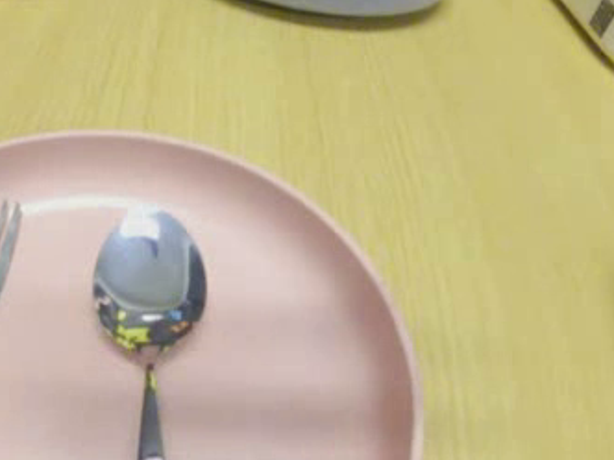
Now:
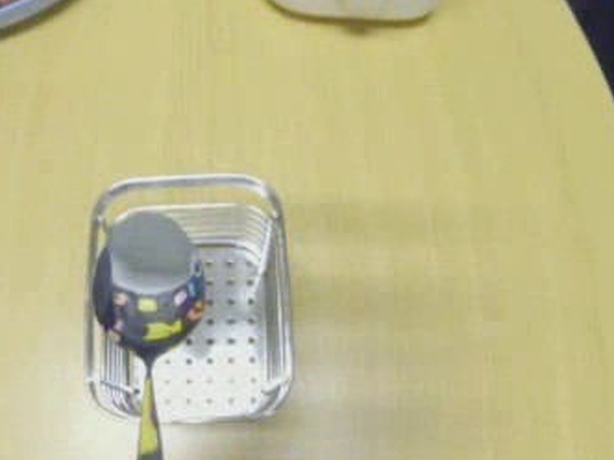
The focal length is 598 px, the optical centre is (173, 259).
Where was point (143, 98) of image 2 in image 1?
[553, 120]
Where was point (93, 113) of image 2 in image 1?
[514, 123]
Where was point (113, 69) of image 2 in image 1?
[509, 86]
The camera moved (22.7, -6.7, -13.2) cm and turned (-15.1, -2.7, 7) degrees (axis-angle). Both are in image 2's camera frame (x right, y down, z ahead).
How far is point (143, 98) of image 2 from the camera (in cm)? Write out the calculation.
In image 1: (553, 120)
Lens distortion: too large to triangulate
Estimated depth ≈ 36.1 cm
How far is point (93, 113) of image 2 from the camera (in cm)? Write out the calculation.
In image 1: (514, 123)
Lens distortion: too large to triangulate
Estimated depth ≈ 36.1 cm
